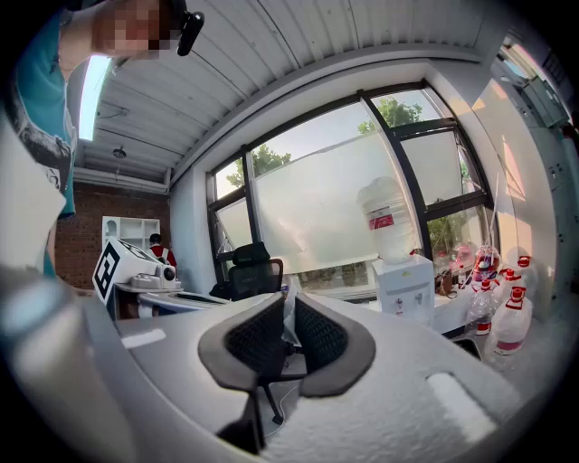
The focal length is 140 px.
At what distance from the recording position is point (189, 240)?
1886 millimetres

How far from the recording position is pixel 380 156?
1.09 m

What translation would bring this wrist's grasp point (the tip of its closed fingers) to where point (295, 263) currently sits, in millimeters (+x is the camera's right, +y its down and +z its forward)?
(87, 337, 1381)

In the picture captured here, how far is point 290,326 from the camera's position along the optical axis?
91 millimetres

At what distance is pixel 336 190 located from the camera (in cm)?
128.8

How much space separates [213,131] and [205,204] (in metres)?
1.14

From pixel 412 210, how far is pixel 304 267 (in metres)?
1.19

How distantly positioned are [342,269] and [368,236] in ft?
1.41

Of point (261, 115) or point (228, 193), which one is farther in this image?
point (228, 193)

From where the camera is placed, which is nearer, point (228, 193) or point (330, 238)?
point (330, 238)

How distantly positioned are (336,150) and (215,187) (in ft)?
6.45

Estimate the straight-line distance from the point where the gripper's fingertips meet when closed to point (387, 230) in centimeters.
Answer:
72.1

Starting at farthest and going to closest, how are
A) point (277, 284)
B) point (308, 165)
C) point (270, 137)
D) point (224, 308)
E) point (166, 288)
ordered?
point (270, 137) → point (308, 165) → point (277, 284) → point (166, 288) → point (224, 308)

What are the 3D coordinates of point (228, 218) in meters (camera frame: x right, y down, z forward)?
(-0.912, -0.155, 1.987)

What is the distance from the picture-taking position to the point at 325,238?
1339mm

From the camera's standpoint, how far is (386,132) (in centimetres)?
96.2

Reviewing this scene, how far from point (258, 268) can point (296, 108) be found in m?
1.77

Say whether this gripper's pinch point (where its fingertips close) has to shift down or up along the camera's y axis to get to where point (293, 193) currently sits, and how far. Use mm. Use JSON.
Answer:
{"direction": "up", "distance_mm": 438}

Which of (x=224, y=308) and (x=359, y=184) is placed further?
(x=359, y=184)

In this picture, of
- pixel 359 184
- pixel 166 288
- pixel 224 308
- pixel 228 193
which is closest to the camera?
pixel 224 308

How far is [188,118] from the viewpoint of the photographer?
4.130 ft

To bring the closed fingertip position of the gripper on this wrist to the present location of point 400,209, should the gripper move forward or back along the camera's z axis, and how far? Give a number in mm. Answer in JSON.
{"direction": "forward", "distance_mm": 472}

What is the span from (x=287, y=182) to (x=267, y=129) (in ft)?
2.63

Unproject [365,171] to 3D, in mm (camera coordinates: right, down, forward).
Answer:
(748, -551, 1158)

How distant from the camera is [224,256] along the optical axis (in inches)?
76.51

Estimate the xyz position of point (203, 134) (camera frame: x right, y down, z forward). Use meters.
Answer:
(-1.283, -1.424, 1.625)

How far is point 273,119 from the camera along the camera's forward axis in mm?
1405
